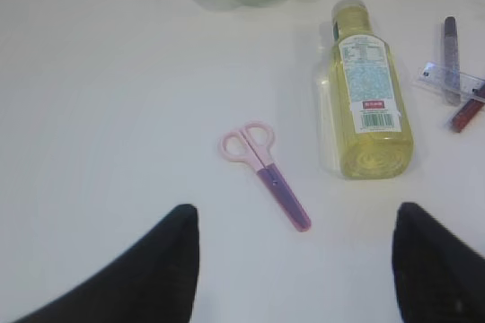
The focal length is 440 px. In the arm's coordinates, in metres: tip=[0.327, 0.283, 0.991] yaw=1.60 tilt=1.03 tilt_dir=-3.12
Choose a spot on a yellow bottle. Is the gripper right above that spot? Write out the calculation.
Yellow bottle: at (367, 91)
Where the gripper would land: below the picture
Error right in the picture ≈ 0.067 m
Error up in the picture ≈ 0.207 m
Picture right, in the arm's axes = (cos(yaw), sin(yaw)) = (cos(1.60), sin(1.60)) = (-0.029, 1.000)
Picture up, in the arm's axes = (-sin(yaw), cos(yaw)) = (-1.000, -0.029)
Move = error right × picture right + error up × picture up = 0.067 × (-0.029, 1.000) + 0.207 × (-1.000, -0.029) = (-0.209, 0.061) m
Goal = tip + move = (0.327, 0.283) + (-0.209, 0.061) = (0.118, 0.344) m
Length of the move = √((-0.209)² + 0.061²) = 0.218 m
Lined up (within 0.02 m)? 0.218 ≥ 0.02, so no
